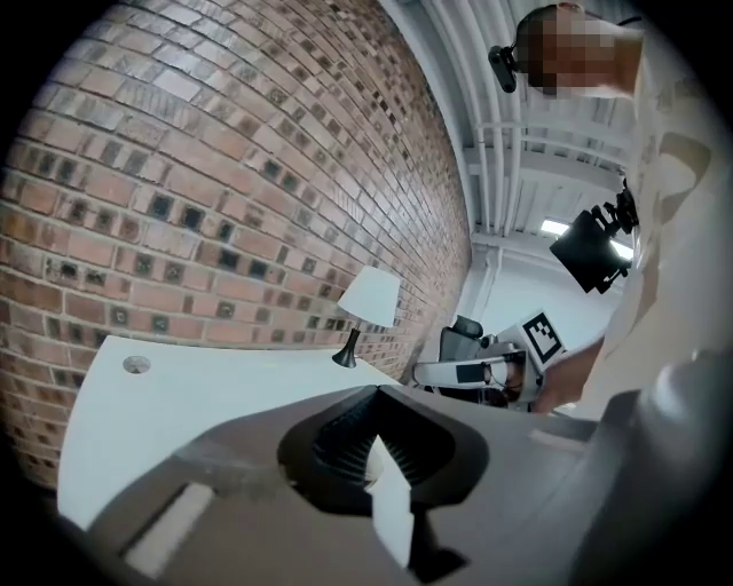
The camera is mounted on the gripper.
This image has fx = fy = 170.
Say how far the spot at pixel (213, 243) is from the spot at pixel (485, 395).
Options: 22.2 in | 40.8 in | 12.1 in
22.2 in

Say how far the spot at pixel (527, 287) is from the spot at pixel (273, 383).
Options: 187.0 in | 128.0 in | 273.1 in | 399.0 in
128.0 in

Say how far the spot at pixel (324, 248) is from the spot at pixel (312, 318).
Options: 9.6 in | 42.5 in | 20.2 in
9.6 in

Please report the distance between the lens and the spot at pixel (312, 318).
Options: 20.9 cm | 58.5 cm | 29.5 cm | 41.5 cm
58.5 cm

